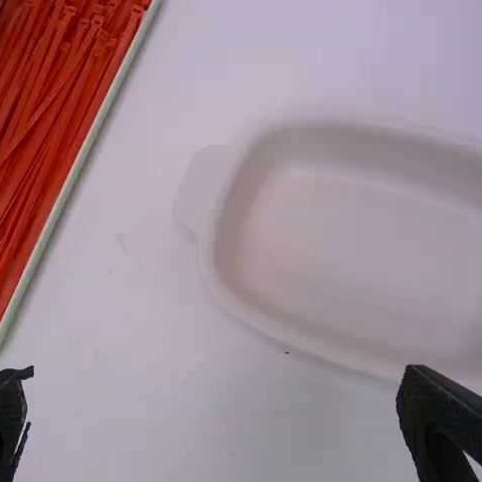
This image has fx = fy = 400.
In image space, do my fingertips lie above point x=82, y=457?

yes

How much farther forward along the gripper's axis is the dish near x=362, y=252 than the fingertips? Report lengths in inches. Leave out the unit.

6.2

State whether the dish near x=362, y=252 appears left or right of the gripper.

right

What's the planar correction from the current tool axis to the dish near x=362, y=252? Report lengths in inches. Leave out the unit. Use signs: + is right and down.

3.8, 1.7

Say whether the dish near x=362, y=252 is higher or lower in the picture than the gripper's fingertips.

higher

